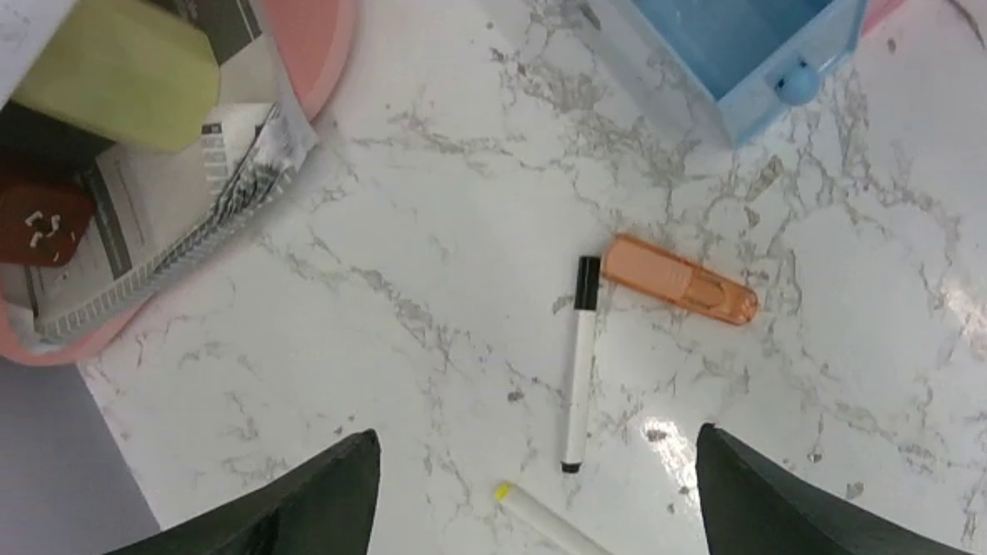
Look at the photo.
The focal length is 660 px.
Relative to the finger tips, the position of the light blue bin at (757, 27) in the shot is higher.
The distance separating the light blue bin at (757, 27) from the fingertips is 28.9 centimeters.
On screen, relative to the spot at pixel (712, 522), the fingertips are higher.
